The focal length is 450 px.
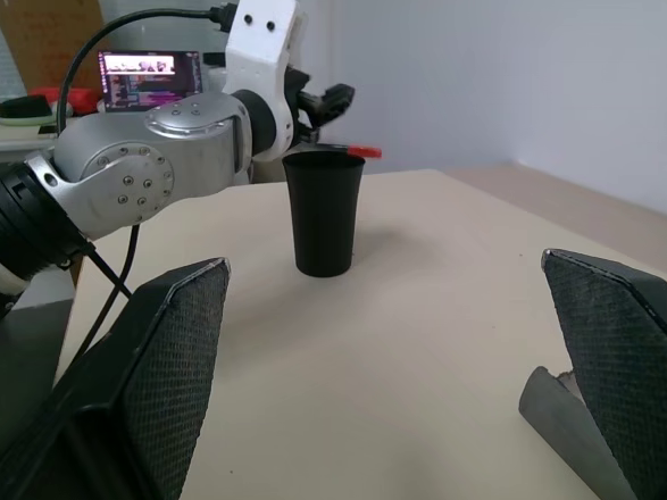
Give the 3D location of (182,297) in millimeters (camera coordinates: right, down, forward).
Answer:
(-25, 8, 75)

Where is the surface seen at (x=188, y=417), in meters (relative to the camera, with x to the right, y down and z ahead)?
(-0.024, 0.028, 0.075)

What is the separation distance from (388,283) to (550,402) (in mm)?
202

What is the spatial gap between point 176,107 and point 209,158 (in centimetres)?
4.1

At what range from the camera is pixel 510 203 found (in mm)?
670

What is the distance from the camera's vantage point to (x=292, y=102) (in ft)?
1.108

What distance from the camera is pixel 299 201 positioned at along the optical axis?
0.418 m

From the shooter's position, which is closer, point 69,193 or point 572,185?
point 69,193

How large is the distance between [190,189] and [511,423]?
9.85 inches

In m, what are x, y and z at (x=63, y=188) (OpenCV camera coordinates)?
(-0.142, -0.033, 0.236)

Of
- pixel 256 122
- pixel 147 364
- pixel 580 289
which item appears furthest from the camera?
pixel 256 122

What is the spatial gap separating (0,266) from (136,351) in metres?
0.221

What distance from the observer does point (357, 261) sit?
482 mm

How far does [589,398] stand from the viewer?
8.2 cm

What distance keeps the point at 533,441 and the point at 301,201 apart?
264 millimetres

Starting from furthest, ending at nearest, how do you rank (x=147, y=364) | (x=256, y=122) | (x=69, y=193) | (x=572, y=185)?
(x=572, y=185)
(x=256, y=122)
(x=69, y=193)
(x=147, y=364)

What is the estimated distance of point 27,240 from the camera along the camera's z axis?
233 millimetres

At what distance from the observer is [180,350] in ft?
0.241

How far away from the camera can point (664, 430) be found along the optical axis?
0.206 feet

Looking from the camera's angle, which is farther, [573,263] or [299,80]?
[299,80]

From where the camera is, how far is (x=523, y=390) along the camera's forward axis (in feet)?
1.003

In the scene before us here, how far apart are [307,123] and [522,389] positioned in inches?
10.23

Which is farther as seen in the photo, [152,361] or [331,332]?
[331,332]
